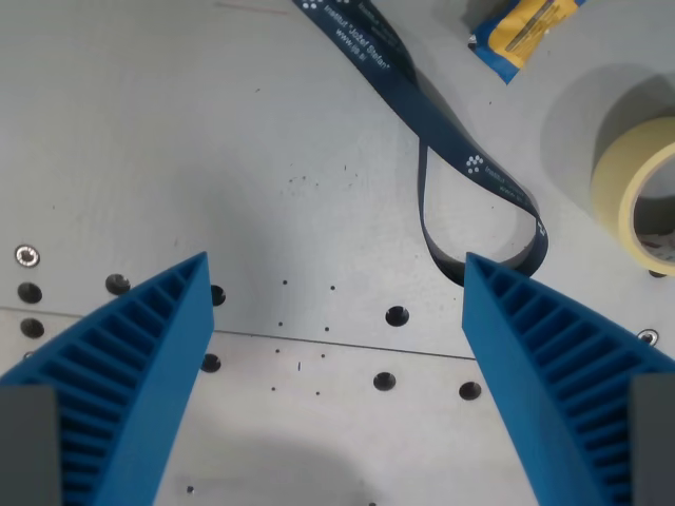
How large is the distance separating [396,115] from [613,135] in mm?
147

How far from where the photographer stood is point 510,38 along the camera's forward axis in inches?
14.84

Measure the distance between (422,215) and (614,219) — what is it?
12.4 centimetres

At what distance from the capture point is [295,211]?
0.452 metres

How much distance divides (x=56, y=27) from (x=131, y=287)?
183mm

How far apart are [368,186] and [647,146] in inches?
7.01

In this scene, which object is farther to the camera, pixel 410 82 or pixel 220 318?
pixel 220 318

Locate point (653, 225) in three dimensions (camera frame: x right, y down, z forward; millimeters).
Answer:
(223, -25, 459)

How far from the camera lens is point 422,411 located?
52.6 centimetres

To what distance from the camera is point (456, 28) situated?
403mm

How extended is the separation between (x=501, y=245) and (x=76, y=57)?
0.313 meters

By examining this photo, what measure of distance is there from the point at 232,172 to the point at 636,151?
0.264 metres

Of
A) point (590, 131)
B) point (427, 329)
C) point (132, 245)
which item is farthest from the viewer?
point (427, 329)

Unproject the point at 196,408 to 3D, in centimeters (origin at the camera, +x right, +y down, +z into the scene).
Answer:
(-11.7, 12.1, 52.2)

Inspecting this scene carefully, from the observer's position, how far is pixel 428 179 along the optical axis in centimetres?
44.3

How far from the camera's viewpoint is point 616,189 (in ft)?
1.343

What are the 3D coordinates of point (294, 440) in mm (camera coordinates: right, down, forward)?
(-39, 151, 536)

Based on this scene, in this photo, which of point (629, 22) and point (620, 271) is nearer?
point (629, 22)

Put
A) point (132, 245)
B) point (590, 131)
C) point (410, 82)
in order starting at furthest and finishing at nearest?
point (132, 245), point (590, 131), point (410, 82)

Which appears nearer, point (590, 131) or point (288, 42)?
point (288, 42)

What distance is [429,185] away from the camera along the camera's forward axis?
44.4 cm

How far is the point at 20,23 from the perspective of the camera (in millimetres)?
398

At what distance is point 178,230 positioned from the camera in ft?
1.499
